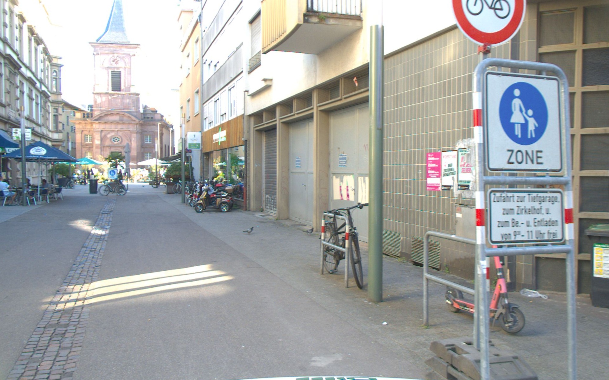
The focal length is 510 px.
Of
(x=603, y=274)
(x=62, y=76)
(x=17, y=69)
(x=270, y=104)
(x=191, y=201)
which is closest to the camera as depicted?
(x=603, y=274)

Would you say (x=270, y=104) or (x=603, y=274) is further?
(x=270, y=104)

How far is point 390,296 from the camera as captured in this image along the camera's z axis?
21.7 feet

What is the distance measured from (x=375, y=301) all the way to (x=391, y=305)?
227 mm

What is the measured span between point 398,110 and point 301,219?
721 cm

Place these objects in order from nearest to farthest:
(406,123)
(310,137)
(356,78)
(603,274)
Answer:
(603,274) → (406,123) → (356,78) → (310,137)

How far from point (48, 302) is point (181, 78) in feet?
132

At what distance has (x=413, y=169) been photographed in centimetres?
902

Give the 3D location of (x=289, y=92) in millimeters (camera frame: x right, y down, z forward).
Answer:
(-623, -2730, 15570)

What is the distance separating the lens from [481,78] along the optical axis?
729 centimetres

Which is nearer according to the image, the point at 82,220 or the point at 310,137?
the point at 310,137

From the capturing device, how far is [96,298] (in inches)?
259

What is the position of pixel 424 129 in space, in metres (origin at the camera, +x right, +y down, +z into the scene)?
(1.94, -0.92, 8.63)

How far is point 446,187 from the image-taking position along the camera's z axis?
8076 millimetres

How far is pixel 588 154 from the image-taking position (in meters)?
6.45

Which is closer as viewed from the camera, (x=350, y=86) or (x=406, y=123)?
(x=406, y=123)

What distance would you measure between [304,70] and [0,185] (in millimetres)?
21892

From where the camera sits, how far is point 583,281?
21.3 feet

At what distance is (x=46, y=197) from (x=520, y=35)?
28.9 meters

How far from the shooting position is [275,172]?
19.2 m

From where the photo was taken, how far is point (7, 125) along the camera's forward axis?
3135cm

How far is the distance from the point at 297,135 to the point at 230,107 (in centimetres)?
870

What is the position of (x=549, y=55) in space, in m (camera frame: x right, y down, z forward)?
(3.11, -1.62, 6.63)
